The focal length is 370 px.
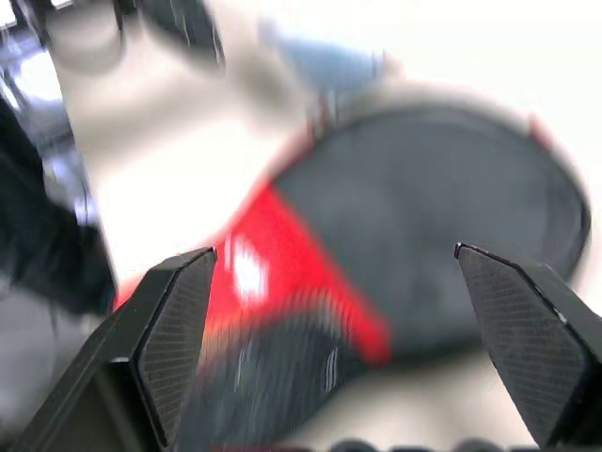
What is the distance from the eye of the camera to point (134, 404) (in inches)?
2.42

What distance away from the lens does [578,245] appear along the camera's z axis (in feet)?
0.63

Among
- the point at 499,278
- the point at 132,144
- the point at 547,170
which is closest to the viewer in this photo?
the point at 499,278

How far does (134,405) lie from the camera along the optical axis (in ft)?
0.20

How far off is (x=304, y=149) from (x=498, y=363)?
20.2 cm

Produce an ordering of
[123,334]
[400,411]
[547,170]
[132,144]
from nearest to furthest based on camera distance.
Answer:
[123,334], [400,411], [547,170], [132,144]

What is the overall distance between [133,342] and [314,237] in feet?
0.55

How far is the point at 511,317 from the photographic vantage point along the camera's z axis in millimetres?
80

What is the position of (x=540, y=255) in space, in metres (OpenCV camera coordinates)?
(0.128, 0.016, 0.193)

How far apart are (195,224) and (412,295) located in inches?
5.72

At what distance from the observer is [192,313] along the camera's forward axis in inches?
3.36

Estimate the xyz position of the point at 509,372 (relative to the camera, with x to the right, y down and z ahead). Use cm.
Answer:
(4.7, 3.2, 8.1)

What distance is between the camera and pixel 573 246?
7.56 inches

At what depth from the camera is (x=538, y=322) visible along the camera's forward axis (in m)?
0.07

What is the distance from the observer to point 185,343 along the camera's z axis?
7.9 cm

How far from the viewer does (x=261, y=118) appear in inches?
11.47

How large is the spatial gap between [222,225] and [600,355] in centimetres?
20.9

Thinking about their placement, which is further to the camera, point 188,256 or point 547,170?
point 547,170

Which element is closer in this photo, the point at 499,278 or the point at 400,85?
the point at 499,278

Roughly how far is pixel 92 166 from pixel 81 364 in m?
0.28

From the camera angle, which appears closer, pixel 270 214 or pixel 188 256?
pixel 188 256

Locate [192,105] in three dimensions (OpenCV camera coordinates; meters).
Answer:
(-0.088, -0.102, 0.314)
